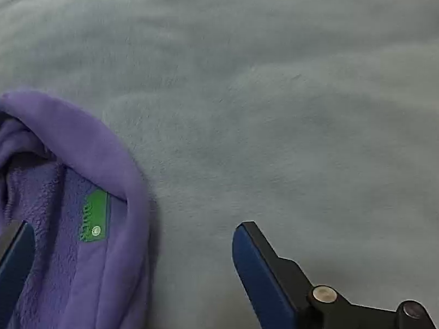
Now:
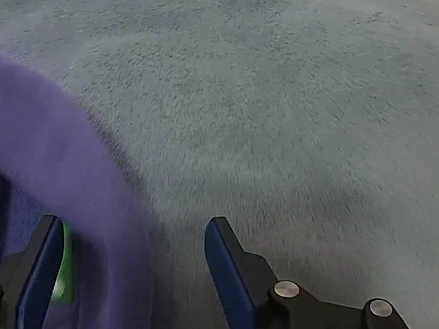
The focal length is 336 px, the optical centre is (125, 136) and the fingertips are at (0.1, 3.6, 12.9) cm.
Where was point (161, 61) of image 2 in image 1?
[158, 109]
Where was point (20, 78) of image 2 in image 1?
[80, 115]
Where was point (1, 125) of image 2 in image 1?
[70, 142]
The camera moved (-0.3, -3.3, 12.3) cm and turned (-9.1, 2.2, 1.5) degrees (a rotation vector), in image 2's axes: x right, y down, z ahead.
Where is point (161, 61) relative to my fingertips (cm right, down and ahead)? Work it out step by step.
In image 1: (158, 109)
Lens distortion: small
Corrected for the turn = (158, 109) rotated by (9.1, -2.2, -1.5) degrees = (144, 54)
Parallax in x = 144 - 161 = -17 px
Pixels from centre = 144 - 125 = 19 px
Depth = (focal length * move right - pixels from centre * move ahead) / parallax = (336 * (-0.3) - 19 * 12.3) / (-17) = (-100.8 - 233.7) / (-17) = -334.5 / (-17) = 19.7 cm
Right of the camera = (x - centre x) * depth / focal length = (161 - 125) * 19.7 / 336 = 2.1 cm
Down from the camera = (y - centre y) * depth / focal length = (61 - 136) * 19.7 / 336 = -4.4 cm
Offset = (right, down, depth) - fingertips = (2.1, -4.4, 19.7) - (0.1, 3.6, 12.9) = (2.0, -8.0, 6.8) cm
Is that point where the fingertips would close? no
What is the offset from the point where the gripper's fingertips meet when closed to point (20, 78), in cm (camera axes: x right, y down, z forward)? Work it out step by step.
In image 1: (80, 115)
Lens distortion: too large to triangulate
Depth by eye: about 16.0 cm
Right of the camera: about -5.3 cm
Down from the camera: about -2.9 cm
Offset = (right, down, depth) - fingertips = (-5.3, -2.9, 16.0) - (0.1, 3.6, 12.9) = (-5.4, -6.5, 3.1) cm
Is that point where the fingertips would close? no
